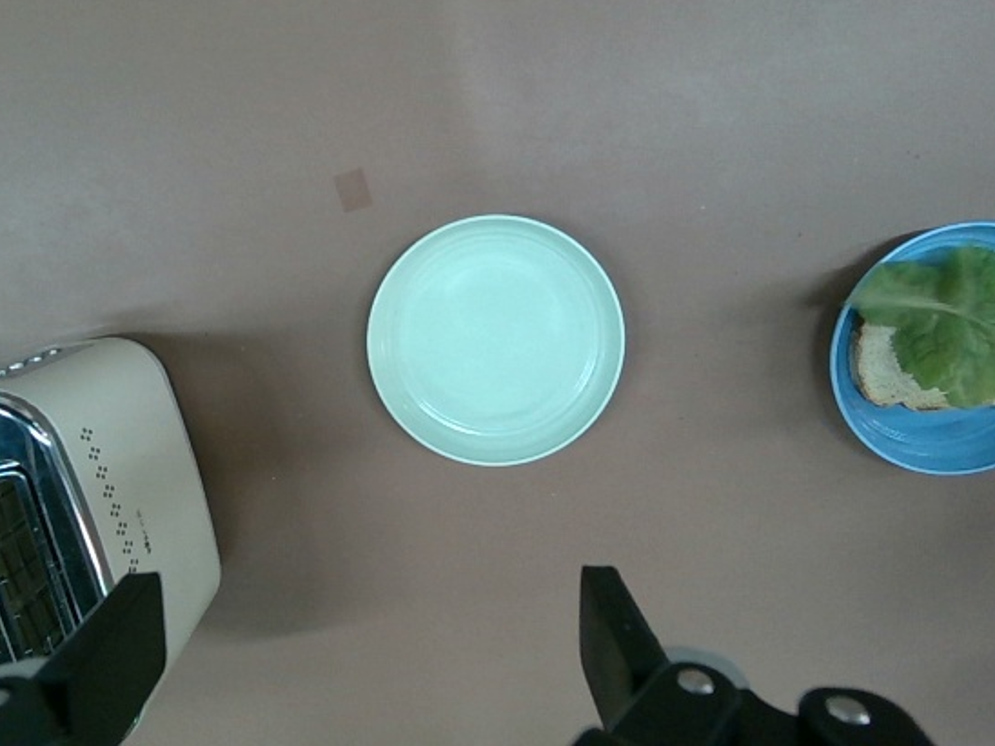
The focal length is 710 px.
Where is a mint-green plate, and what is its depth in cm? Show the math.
Location: (494, 323)
Endpoints: (406, 430), (586, 250)
Apparent size = √((586 - 406)² + (430 - 250)²) = 255 px
Real size ≈ 19.9 cm
Depth = focal length × real size / apparent size = 710 × 19.9 / 255 = 55.4 cm
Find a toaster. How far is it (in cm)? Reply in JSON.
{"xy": [49, 456], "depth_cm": 40.9}
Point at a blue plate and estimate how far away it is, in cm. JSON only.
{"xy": [930, 441], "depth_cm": 55.8}
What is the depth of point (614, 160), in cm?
54.3
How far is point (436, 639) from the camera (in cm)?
62.1
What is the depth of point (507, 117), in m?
0.541
